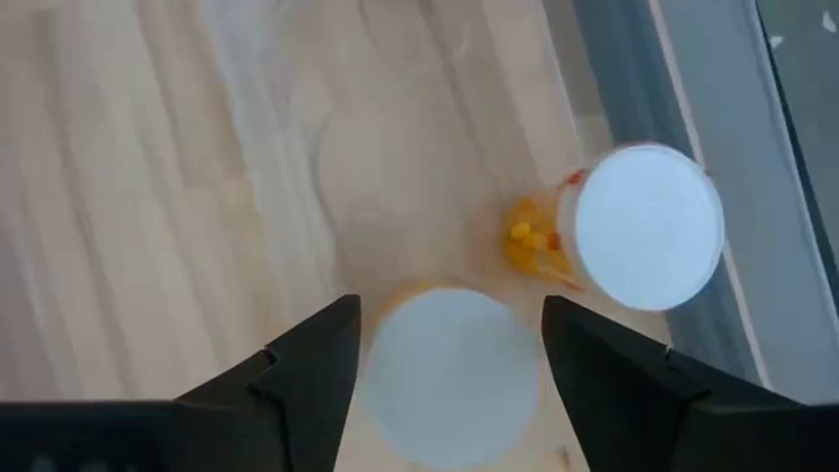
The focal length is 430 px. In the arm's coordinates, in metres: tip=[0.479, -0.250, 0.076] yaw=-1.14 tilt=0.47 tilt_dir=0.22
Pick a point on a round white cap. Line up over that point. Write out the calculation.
Round white cap: pixel (450, 382)
Going straight down, the gripper lands at: (460, 311)
Gap right in the image ≈ -0.003 m
Gap up in the image ≈ -0.018 m
Image right, in the arm's axes = (cos(yaw), sin(yaw)) = (cos(-1.14), sin(-1.14)) = (0.418, -0.909)
Image up, in the arm's axes = (-sin(yaw), cos(yaw)) = (0.909, 0.418)
Move = gap right × image right + gap up × image up = -0.003 × (0.418, -0.909) + (-0.018) × (0.909, 0.418) = (-0.018, -0.005) m
Goal = tip + move = (0.479, -0.250) + (-0.018, -0.005) = (0.461, -0.255) m
Length of the move = √((-0.018)² + (-0.005)²) = 0.019 m
Lined up before moving (within 0.02 m)? 0.019 < 0.02, so yes
